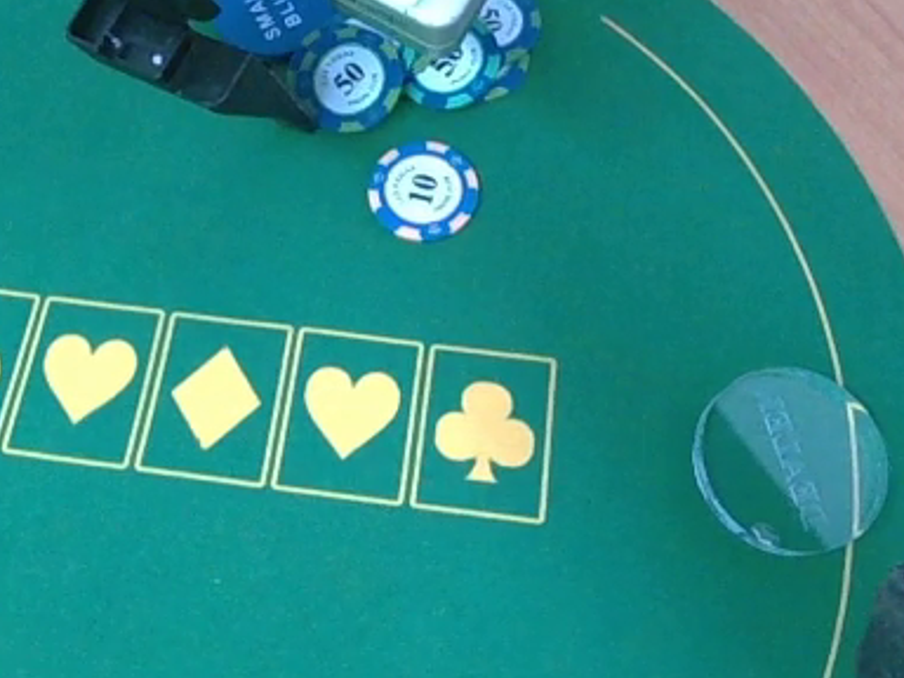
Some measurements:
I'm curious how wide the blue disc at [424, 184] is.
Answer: Approximately 4.0 cm.
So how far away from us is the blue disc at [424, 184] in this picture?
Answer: 33.8 cm, roughly.
